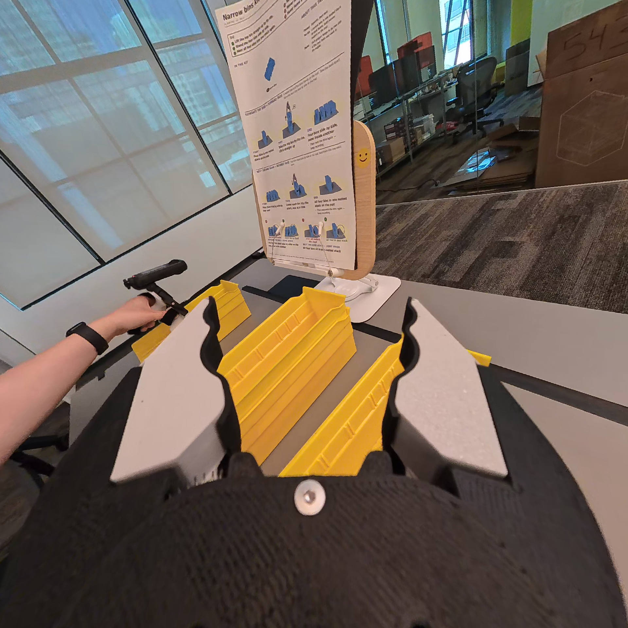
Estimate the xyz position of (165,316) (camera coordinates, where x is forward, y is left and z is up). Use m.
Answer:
(0.593, 0.334, -0.006)

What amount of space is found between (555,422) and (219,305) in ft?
2.152

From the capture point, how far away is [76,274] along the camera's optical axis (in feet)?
7.964

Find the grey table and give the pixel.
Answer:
(509, 322)

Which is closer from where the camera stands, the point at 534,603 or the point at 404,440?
the point at 534,603

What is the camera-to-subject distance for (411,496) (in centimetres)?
5.0

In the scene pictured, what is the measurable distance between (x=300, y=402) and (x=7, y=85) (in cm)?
331.3

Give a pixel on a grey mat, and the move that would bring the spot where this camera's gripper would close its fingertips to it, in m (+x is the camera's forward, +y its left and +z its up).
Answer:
(370, 350), offset (0.333, -0.106, -0.080)

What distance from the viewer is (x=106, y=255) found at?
100.05 inches

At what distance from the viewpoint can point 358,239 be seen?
425mm

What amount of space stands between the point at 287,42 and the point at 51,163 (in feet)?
9.545

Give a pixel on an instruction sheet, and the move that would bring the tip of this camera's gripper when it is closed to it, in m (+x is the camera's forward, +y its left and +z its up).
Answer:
(295, 136), offset (0.300, 0.030, 0.292)

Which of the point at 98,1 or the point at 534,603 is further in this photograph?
the point at 98,1

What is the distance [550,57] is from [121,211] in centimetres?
351.8

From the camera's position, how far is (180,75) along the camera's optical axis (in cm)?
262.1

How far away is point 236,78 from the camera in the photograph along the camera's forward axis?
1.634 ft

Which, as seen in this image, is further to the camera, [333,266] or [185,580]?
[333,266]

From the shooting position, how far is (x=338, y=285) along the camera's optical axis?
678 mm

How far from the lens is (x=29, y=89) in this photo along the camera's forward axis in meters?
2.041

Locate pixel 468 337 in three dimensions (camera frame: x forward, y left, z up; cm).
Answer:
(42.9, -25.2, -3.9)
